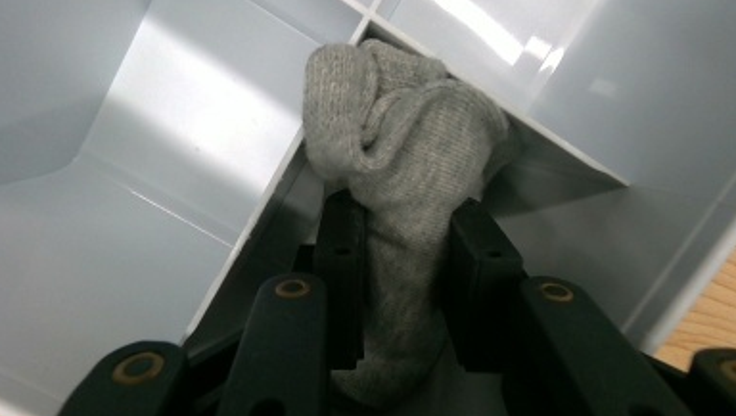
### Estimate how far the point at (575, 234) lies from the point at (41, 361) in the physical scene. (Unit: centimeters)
My estimate is 10.2 cm.

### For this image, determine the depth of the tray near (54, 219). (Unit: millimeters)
Looks like 102 mm.

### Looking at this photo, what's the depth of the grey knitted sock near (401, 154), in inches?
Maybe 2.8 in.

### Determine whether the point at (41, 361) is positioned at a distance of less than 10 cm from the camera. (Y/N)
Y

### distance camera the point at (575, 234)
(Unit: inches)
It's roughly 3.5 in from the lens.

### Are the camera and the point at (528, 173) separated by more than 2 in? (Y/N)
Y

